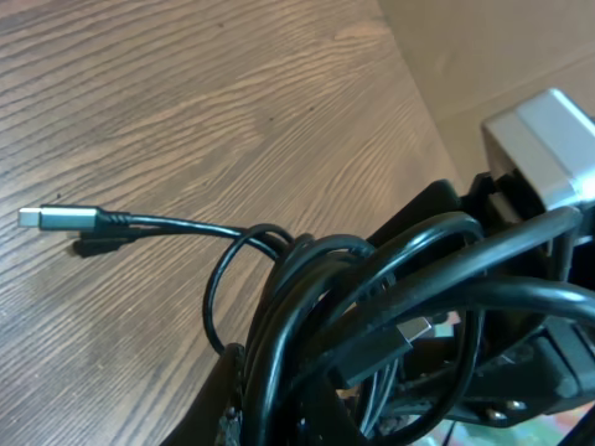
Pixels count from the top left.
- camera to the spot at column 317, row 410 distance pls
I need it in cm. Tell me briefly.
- Roughly 6.4 cm from the viewpoint.
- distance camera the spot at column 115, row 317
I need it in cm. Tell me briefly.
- About 27.9 cm from the camera.
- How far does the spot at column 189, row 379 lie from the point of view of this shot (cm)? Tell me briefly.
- 31.1 cm from the camera.
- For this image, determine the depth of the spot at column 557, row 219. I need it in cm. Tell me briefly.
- Estimated at 8.5 cm.
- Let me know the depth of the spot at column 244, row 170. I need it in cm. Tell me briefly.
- It's about 41.3 cm away.
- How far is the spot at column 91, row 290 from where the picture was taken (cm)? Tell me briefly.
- Close to 27.1 cm.
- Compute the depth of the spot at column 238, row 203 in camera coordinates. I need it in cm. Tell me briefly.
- Approximately 39.6 cm.
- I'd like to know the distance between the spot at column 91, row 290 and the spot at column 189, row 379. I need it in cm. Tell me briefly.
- It comes to 10.4 cm.
